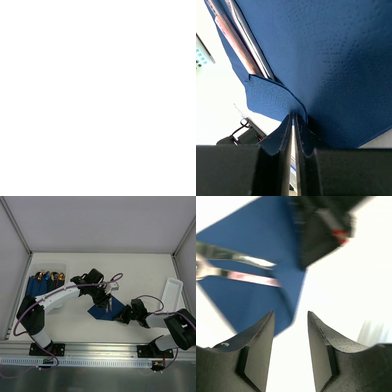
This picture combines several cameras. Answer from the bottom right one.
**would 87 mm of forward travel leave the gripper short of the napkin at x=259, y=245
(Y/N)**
Y.

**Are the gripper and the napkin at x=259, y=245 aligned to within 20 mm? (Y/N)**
N.

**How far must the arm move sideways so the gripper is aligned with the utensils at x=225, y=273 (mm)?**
Left 92 mm.

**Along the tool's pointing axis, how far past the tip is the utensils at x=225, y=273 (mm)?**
101 mm.

